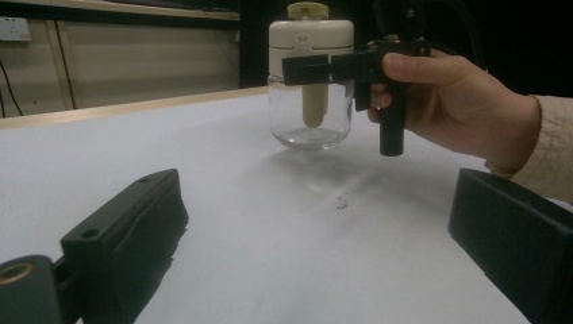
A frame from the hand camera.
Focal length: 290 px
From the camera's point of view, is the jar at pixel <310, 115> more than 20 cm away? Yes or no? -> yes
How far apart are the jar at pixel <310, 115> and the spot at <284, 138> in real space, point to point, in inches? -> 1.4 in
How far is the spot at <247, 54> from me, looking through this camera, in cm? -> 159.5 cm
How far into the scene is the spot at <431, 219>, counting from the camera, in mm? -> 269 mm
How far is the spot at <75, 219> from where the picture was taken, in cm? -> 21.5 cm
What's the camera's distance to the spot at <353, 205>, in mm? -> 272 mm
